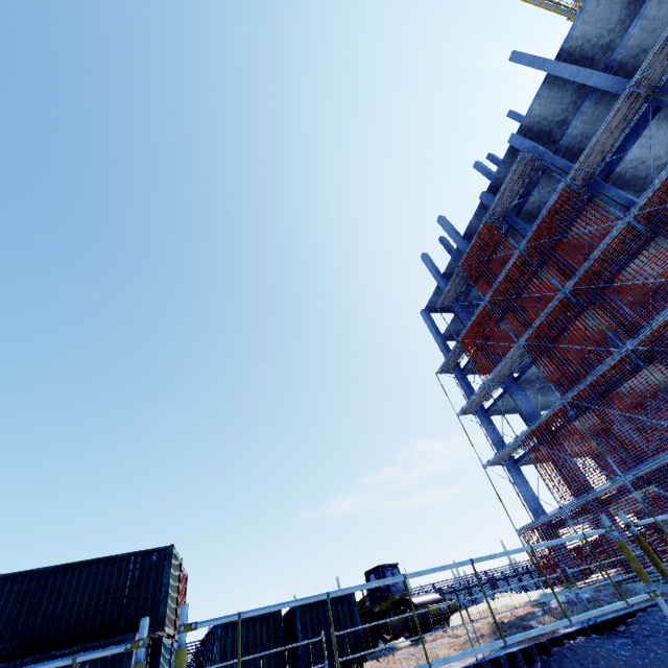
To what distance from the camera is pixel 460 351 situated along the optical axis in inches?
1044

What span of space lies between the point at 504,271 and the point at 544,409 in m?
13.5

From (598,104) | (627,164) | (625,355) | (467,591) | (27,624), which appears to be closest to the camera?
(27,624)

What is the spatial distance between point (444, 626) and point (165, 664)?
37.6 feet

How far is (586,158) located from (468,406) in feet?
54.2

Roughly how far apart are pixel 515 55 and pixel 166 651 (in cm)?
3768

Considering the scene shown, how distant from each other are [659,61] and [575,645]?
2176 centimetres

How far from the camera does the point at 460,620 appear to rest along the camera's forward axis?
16922mm

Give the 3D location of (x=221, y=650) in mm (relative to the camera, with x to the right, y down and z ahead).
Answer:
(-3989, 11263, 11875)

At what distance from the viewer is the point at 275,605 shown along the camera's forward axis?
232cm

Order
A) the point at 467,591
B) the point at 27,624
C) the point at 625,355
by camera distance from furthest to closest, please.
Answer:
1. the point at 467,591
2. the point at 625,355
3. the point at 27,624

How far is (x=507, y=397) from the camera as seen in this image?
24250mm

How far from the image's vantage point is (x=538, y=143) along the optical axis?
23531 millimetres

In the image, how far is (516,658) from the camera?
892 cm

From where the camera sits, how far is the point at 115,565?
1245cm

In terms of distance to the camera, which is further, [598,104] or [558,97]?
[558,97]

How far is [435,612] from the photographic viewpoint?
14.7 m

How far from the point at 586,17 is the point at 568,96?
12.8 ft

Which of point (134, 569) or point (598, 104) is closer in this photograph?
point (134, 569)

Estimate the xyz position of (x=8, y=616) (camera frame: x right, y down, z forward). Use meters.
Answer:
(-10.77, 9.35, 11.06)

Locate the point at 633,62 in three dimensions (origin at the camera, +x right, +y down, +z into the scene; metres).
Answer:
(15.44, -14.04, 17.25)

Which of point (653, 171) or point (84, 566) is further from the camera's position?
point (653, 171)

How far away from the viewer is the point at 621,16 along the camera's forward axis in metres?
19.1
